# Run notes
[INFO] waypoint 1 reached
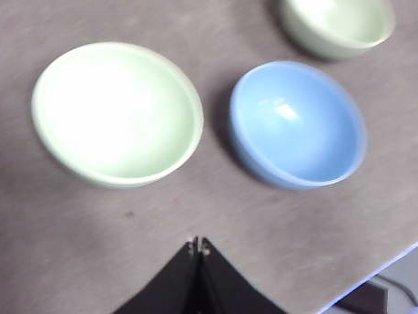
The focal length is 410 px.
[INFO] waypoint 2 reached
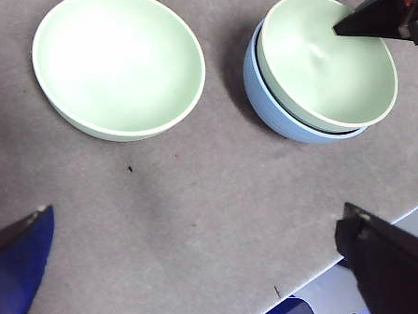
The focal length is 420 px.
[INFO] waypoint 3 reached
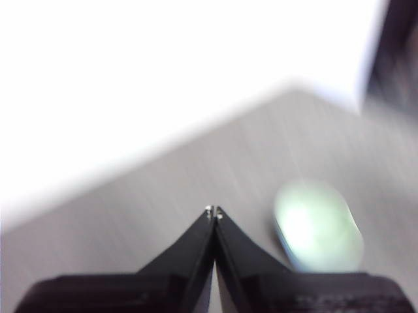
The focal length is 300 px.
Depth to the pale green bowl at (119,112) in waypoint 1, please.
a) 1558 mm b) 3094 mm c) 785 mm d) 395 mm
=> d)
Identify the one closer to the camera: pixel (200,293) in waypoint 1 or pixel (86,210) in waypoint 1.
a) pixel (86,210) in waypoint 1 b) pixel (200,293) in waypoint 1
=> b)
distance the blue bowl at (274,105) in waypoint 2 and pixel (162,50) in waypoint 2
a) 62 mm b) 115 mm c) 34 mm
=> b)
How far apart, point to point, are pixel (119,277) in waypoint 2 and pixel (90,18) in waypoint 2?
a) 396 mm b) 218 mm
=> b)
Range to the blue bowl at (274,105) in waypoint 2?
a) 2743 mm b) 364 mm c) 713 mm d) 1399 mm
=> b)
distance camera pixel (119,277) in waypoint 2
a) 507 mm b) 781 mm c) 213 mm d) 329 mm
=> d)
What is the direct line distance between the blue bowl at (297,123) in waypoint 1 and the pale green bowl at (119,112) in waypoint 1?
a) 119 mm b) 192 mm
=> b)
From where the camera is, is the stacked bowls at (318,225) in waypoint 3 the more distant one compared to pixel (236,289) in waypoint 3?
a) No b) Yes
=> b)
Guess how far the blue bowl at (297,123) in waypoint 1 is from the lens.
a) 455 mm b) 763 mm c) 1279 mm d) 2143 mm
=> a)
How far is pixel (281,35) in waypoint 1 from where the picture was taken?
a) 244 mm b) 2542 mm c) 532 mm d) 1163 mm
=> c)
